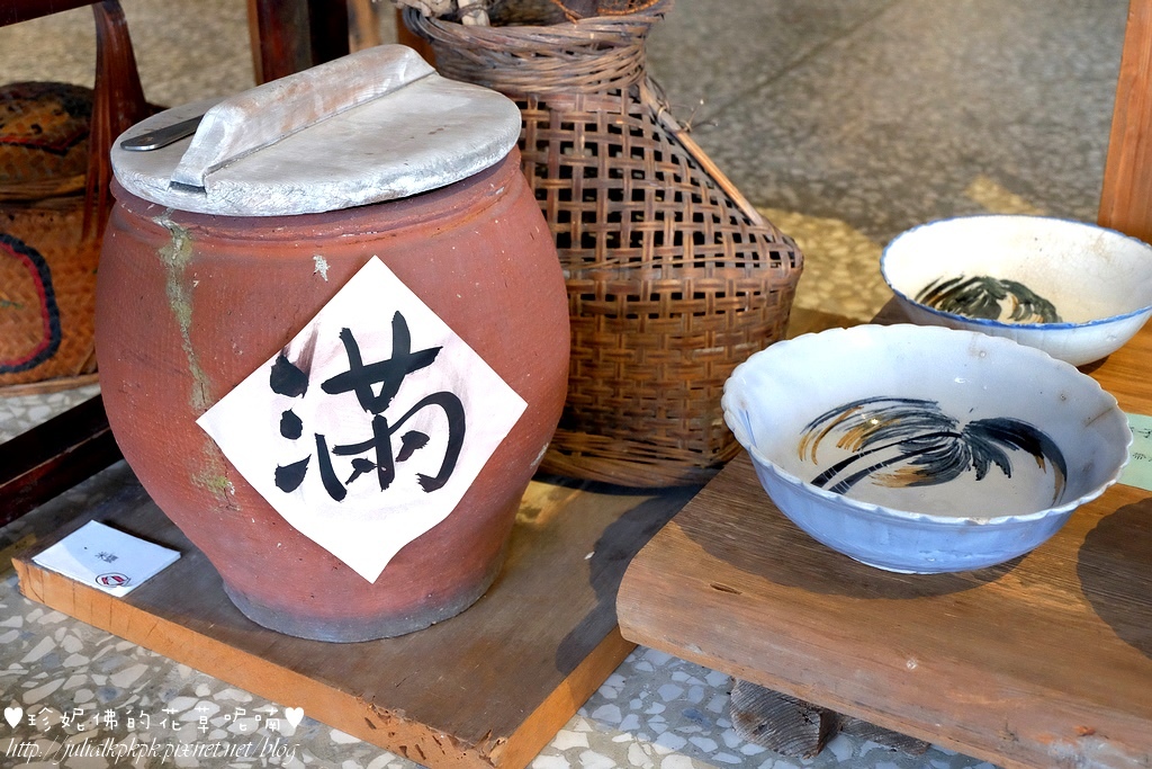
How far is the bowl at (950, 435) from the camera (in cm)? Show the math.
Endpoints: (723, 412), (1131, 445)
Real size ≈ 26.6 cm
Apparent size = √((1131 − 723)² + (445 − 412)²) = 409 px
Focal length ≈ 1410 px
Distance from the camera = focal length × real size / apparent size = 1410 × 26.6 / 409 = 91.7 cm
